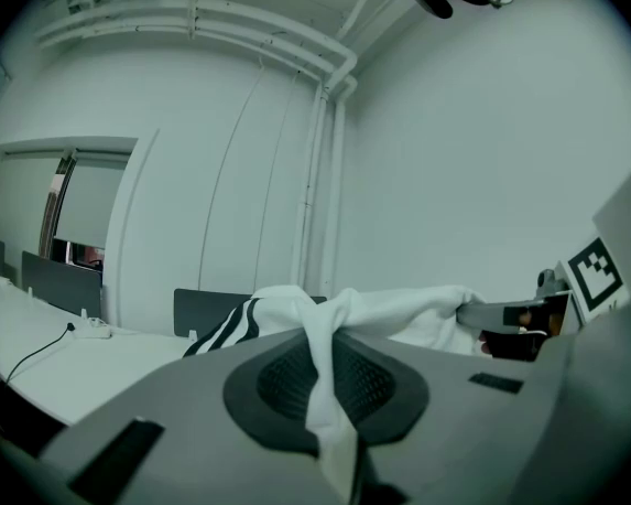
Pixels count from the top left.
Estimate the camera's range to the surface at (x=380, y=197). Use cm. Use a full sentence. In this image, the depth of the surface at (x=380, y=197) is roughly 103.8 cm.
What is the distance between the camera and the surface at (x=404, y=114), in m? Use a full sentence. The surface at (x=404, y=114) is at a depth of 0.860 m.
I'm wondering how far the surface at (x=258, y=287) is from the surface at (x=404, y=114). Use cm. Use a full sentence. The direct distance between the surface at (x=404, y=114) and the surface at (x=258, y=287) works out to 150.6 cm.
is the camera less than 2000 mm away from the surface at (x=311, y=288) yes
